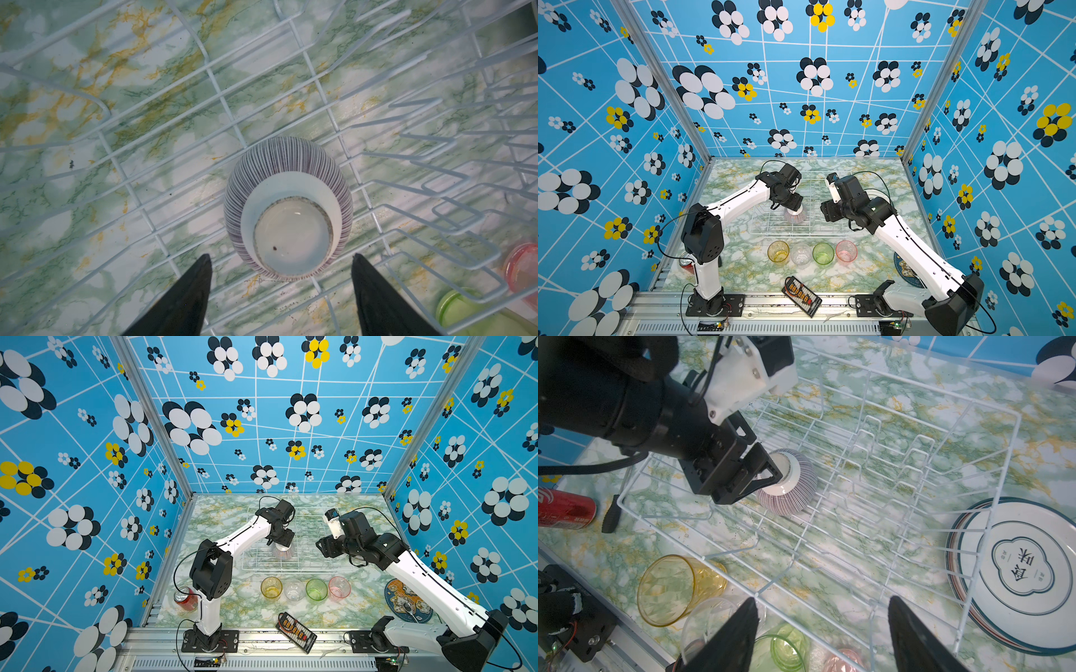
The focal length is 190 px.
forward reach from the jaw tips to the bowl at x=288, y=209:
2.6 centimeters
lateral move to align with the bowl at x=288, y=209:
Right by 0.6 centimeters
